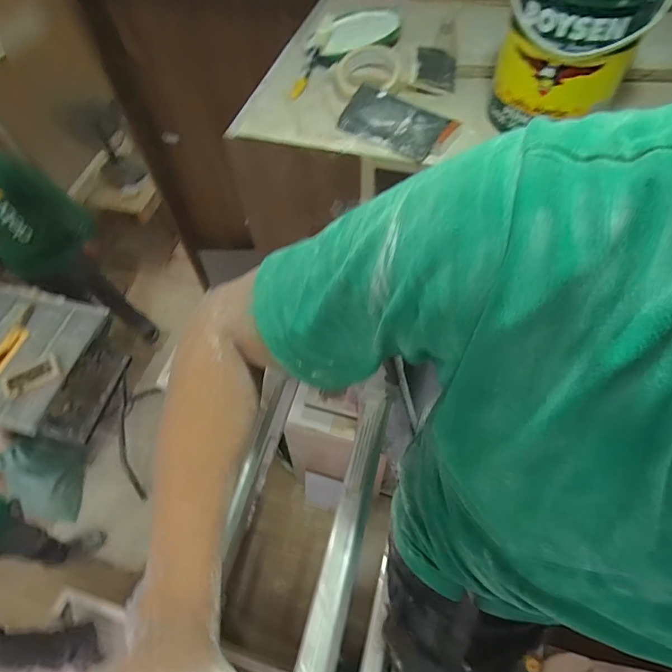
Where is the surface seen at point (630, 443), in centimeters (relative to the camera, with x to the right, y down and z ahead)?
(13.4, 4.9, 19.9)

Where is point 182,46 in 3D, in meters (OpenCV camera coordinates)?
(-0.363, -0.685, 1.035)

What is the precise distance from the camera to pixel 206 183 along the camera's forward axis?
1.51 m

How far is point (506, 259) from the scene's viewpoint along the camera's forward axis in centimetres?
18.3

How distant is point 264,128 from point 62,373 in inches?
56.63

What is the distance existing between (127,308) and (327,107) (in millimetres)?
2002

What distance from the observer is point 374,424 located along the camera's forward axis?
19.31 inches

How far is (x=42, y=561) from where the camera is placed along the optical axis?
1880mm

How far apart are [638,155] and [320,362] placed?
213 mm

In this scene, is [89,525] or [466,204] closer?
[466,204]

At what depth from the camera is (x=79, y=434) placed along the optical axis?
6.056ft

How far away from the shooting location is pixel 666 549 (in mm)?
220

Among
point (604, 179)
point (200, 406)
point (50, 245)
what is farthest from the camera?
point (50, 245)

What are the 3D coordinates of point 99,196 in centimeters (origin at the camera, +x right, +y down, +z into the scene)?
(-119.6, -70.6, 221.7)

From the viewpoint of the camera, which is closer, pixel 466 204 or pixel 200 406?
pixel 466 204

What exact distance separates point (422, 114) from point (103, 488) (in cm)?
231.1

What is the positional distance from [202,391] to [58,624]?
1.90 metres

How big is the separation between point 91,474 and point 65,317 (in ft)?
2.96

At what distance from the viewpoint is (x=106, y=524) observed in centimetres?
218.3

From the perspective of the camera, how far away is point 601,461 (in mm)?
214

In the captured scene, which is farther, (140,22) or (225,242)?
(225,242)

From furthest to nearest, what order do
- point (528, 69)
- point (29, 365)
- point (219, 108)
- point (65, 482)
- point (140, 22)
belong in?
point (65, 482)
point (29, 365)
point (219, 108)
point (140, 22)
point (528, 69)

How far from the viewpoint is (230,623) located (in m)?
1.85
